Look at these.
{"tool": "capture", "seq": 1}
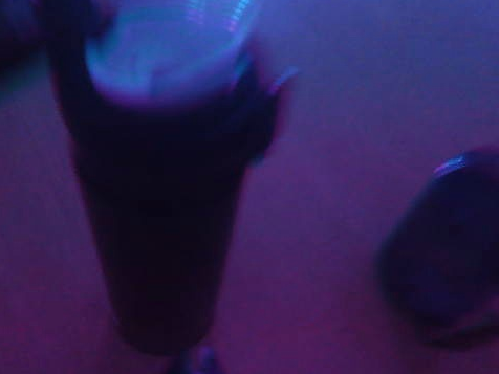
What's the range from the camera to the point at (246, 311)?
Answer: Approx. 30.9 cm
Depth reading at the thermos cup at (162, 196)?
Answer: Approx. 15.2 cm
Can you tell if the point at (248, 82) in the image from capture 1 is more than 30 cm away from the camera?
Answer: No
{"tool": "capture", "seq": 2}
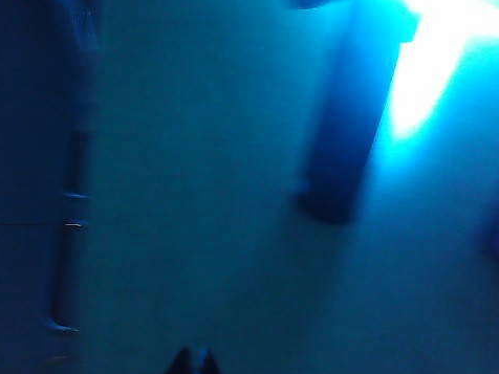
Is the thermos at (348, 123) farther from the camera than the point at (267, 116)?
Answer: No
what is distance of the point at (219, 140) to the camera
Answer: Approx. 55.6 cm
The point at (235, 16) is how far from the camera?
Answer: Approx. 101.2 cm
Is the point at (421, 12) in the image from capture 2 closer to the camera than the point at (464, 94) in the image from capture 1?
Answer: Yes
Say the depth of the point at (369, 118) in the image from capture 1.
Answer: Approx. 41.3 cm
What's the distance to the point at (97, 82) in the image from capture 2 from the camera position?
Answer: Approx. 64.1 cm
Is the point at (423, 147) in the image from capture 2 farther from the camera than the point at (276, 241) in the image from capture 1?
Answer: Yes
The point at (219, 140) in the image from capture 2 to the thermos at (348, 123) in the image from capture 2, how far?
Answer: Approx. 19.0 cm
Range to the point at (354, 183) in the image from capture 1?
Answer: Approx. 37.5 cm
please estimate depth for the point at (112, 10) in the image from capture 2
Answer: Approx. 92.3 cm
